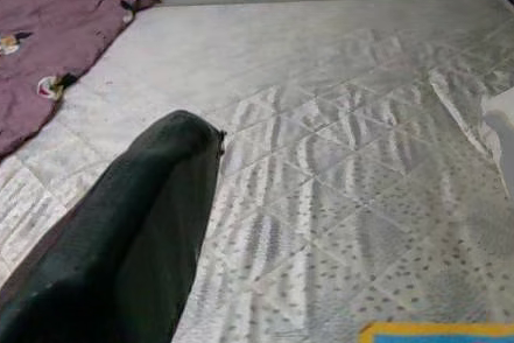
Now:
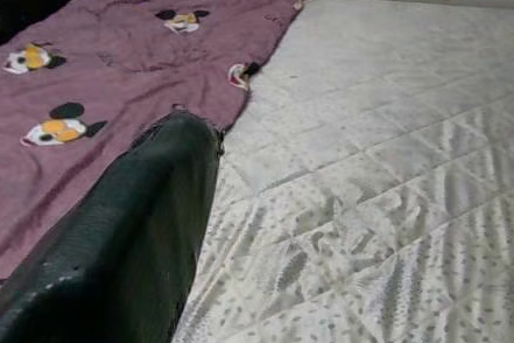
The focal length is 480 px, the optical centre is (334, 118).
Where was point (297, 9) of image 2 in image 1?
[127, 22]
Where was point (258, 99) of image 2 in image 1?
[69, 107]
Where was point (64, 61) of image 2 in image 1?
out of view
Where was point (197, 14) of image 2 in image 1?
[18, 36]
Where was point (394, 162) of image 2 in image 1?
hidden
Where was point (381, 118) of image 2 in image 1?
[182, 107]
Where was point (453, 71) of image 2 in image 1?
[262, 59]
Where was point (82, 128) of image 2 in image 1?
out of view
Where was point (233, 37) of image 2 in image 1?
[52, 54]
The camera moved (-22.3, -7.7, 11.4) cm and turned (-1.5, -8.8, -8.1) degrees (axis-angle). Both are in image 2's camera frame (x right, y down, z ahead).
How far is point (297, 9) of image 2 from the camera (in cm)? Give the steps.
Match in image 1: (127, 22)
Lens distortion: small
With the camera's turn undone = (127, 22) rotated by (1.5, 8.8, 8.1) degrees = (224, -8)
Disparity in x = 224 − 297 = -73 px
Pixels from centre = 224 − 334 = -110 px
Depth = (focal length × move right − pixels from centre × move ahead) / disparity = (480 × (-22.3) − (-110) × 11.4) / (-73) = (-10704 − (-1254)) / (-73) = -9450 / (-73) = 129.5 cm
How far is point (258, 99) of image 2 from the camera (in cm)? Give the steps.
Match in image 1: (69, 107)
Lens distortion: small
With the camera's turn undone = (69, 107) rotated by (1.5, 8.8, 8.1) degrees = (162, 66)
Disparity in x = 162 − 258 = -96 px
Pixels from centre = 162 − 334 = -172 px
Depth = (focal length × move right − pixels from centre × move ahead) / disparity = (480 × (-22.3) − (-172) × 11.4) / (-96) = (-10704 − (-1960.8)) / (-96) = -8743.2 / (-96) = 91.1 cm
